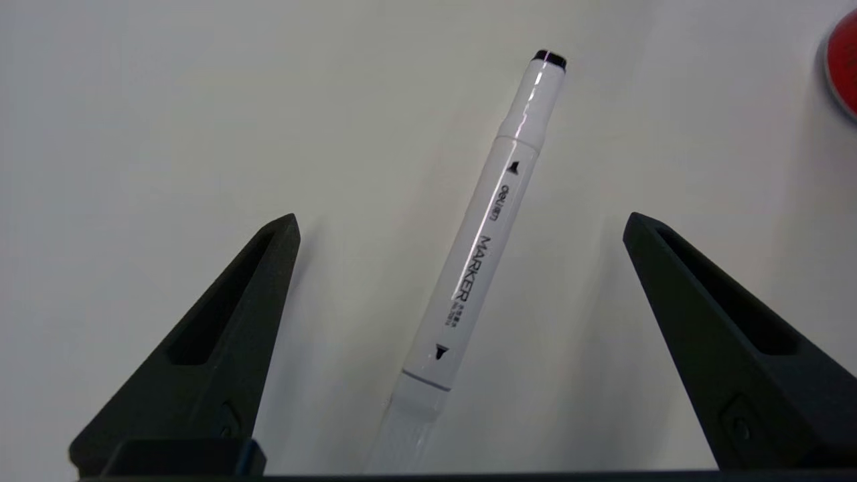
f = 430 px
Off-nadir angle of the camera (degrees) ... 11
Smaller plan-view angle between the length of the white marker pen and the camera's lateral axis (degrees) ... 68
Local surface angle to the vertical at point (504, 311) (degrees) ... 90
